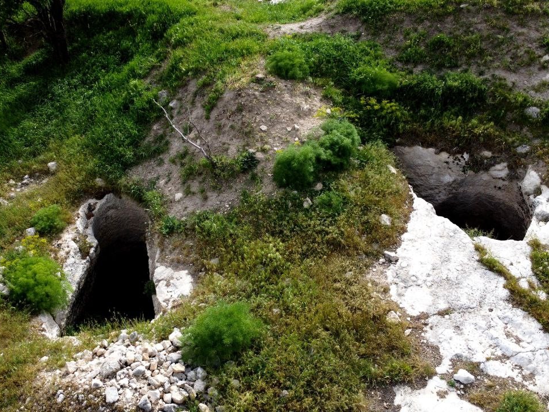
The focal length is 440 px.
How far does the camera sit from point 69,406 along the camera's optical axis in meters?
5.64

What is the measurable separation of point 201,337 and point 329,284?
2219 mm

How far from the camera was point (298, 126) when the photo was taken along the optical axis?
9.19 meters

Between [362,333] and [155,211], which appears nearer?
[362,333]

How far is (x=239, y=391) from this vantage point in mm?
5826

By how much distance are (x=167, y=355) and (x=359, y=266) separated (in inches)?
132

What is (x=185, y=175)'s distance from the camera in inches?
360

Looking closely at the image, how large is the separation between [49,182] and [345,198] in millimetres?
6310

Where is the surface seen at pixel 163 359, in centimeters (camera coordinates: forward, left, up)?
(602, 155, -213)

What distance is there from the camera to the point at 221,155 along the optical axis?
9.06m

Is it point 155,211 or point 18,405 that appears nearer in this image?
point 18,405

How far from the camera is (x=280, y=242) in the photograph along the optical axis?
761 cm

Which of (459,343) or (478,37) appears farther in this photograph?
(478,37)

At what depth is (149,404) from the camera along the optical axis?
18.2ft

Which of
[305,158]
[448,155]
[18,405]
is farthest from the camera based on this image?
[448,155]

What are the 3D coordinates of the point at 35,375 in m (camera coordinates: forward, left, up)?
(6.01, 3.37, -2.38)

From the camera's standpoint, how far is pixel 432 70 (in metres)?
10.4

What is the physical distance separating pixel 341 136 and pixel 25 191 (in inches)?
266

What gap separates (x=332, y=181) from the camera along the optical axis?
328 inches

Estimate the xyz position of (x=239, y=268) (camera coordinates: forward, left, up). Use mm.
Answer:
(7369, 599, -1050)

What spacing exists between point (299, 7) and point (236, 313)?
10.6 meters

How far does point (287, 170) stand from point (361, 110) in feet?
9.13

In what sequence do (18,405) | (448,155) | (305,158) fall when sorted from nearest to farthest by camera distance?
1. (18,405)
2. (305,158)
3. (448,155)
